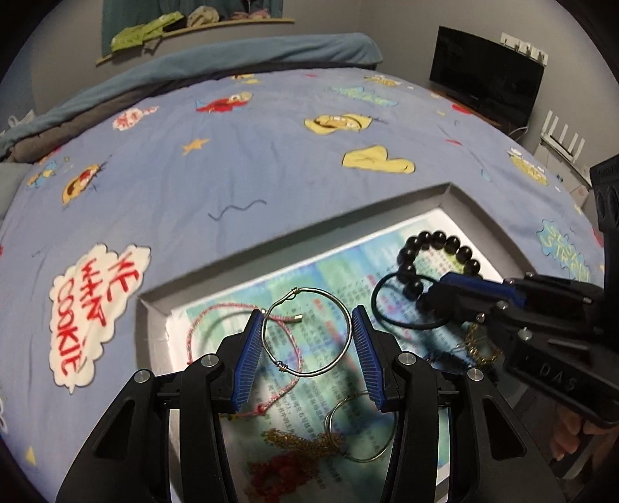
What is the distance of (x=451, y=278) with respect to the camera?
13.3 centimetres

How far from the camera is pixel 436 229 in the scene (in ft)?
0.676

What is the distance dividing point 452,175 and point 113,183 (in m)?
0.498

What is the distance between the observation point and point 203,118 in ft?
1.262

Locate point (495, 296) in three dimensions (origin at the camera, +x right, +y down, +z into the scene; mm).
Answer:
(98, 21, 95)

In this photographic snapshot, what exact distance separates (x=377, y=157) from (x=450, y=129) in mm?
293

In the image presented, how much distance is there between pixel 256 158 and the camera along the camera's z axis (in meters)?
0.281

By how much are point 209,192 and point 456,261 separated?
25.9 cm

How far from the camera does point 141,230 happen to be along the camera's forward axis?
0.667ft

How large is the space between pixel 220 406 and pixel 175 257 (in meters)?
0.159

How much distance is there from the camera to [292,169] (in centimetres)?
26.4

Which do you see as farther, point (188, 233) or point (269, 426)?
point (188, 233)

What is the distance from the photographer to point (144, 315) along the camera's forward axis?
0.131m

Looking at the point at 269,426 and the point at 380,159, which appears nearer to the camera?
the point at 269,426

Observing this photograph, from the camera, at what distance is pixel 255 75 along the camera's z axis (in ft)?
2.088

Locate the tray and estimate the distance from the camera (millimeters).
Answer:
(155, 310), 143 millimeters

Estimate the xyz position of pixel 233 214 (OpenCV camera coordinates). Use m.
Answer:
(-0.072, -0.039, 0.215)

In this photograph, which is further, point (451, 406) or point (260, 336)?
point (260, 336)

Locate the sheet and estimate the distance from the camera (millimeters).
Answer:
(232, 174), 259 millimeters
